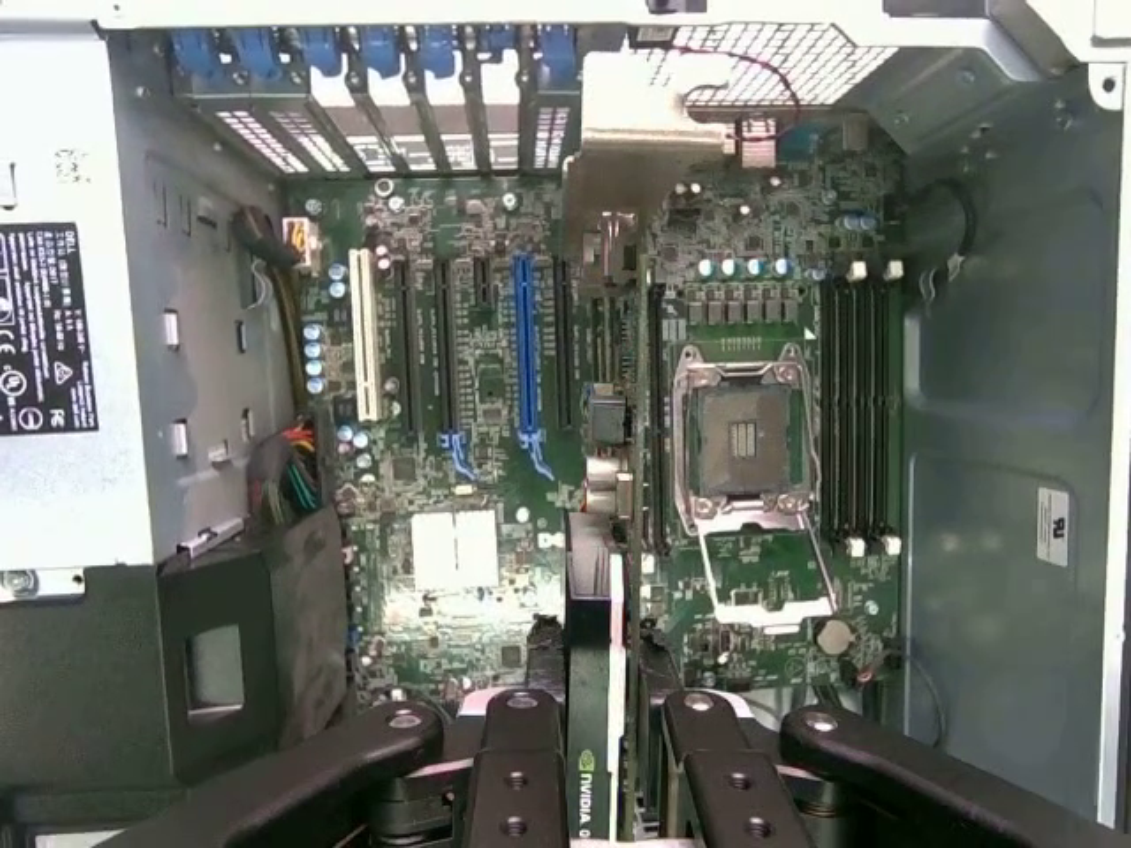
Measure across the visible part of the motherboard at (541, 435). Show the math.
Actual size ≈ 30.9 cm
Edge pixels: (320, 450), (897, 412)
Apparent size = √((897 − 320)² + (450 − 412)²) = 578 px
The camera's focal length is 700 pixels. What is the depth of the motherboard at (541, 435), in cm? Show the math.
Depth = focal length × actual size ÷ apparent size = 700 × 30.9 ÷ 578 = 37.4 cm
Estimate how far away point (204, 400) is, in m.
0.27
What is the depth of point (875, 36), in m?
0.23
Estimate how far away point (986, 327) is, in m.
0.31
